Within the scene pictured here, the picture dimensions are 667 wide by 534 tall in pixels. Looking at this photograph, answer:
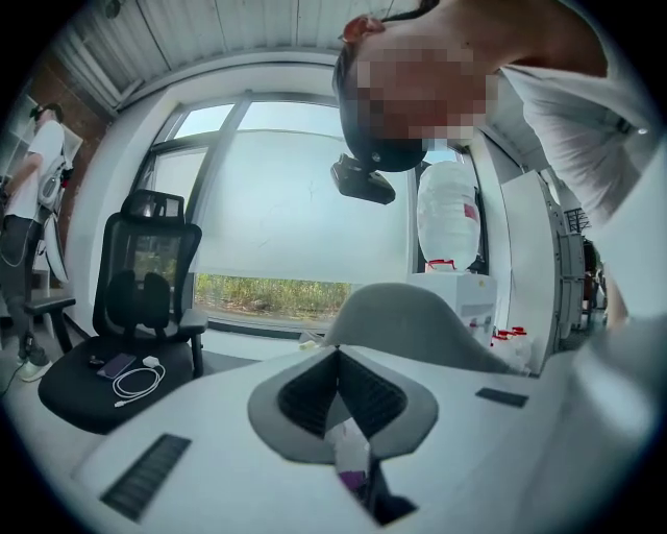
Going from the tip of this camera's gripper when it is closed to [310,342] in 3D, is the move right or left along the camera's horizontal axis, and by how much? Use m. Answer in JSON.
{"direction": "left", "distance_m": 0.145}

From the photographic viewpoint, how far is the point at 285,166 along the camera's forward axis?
1034 millimetres

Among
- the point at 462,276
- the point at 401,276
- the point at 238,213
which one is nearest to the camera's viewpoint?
the point at 462,276

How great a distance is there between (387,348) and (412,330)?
0.067m

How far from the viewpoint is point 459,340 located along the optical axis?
0.899ft

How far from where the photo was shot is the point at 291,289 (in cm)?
102.4

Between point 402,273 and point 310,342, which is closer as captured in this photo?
point 310,342

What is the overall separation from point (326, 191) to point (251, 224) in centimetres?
58.1

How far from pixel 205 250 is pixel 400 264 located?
1.430m

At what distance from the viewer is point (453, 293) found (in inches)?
16.39

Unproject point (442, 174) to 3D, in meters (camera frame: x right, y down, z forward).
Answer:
(0.442, -0.380, 0.506)

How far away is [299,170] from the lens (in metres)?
1.048

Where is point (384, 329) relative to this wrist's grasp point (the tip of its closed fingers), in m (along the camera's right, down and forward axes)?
(0.092, 0.068, 0.182)

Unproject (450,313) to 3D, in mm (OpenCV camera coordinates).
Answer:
(268, 104, 303)

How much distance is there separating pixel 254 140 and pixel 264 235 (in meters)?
0.856

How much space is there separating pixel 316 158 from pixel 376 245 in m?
0.827

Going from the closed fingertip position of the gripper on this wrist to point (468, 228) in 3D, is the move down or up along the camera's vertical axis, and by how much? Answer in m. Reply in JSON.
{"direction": "up", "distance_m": 0.202}

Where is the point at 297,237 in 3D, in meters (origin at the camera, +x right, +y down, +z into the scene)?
(-0.242, -0.207, 1.029)

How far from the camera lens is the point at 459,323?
0.291m

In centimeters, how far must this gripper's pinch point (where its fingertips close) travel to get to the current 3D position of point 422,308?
27.5

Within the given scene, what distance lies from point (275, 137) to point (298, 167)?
0.388m

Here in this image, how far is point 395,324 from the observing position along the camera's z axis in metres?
0.297

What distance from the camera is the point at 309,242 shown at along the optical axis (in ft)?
3.409

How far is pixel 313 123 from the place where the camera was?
43.21 inches

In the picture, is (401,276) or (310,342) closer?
(310,342)

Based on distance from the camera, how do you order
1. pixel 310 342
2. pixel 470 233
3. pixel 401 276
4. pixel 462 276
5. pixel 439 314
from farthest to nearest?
1. pixel 401 276
2. pixel 310 342
3. pixel 470 233
4. pixel 462 276
5. pixel 439 314

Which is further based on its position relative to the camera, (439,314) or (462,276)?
(462,276)
